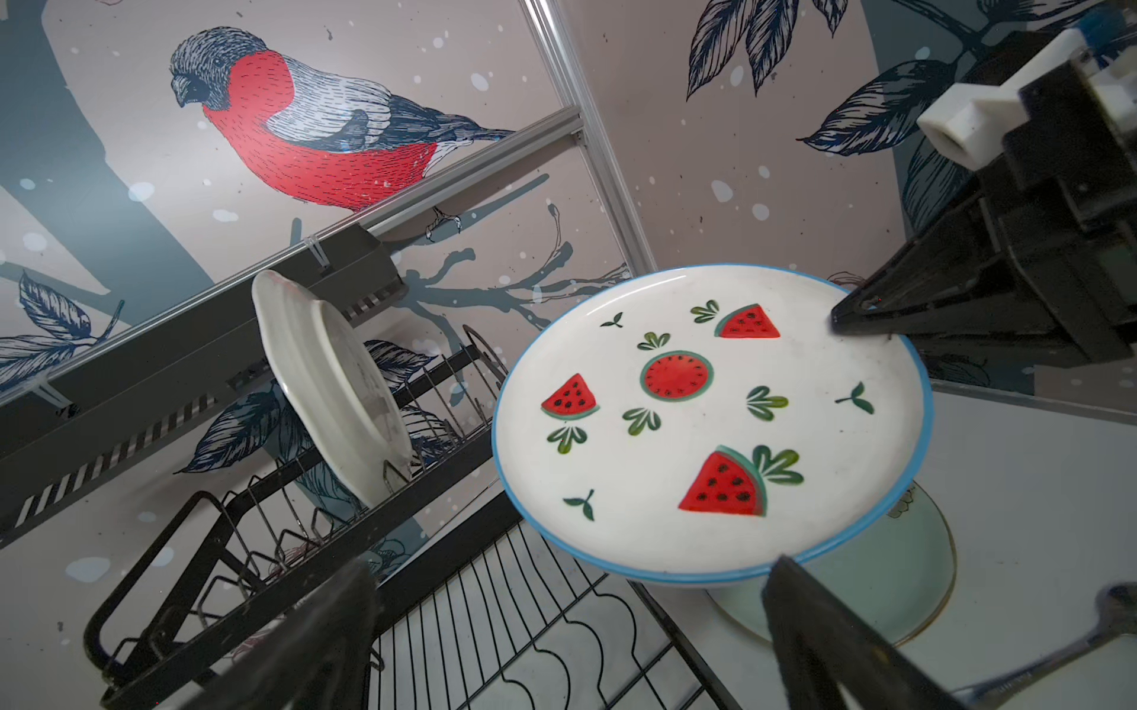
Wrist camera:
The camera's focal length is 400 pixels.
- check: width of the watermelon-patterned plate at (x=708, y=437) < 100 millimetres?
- no
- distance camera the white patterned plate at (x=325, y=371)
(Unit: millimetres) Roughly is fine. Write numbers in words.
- two hundred forty-three millimetres
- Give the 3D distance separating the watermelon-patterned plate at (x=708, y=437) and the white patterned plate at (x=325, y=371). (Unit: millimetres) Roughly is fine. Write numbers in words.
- two hundred twenty-two millimetres
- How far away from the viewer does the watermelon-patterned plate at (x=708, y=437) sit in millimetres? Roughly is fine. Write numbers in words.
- one hundred ninety-two millimetres
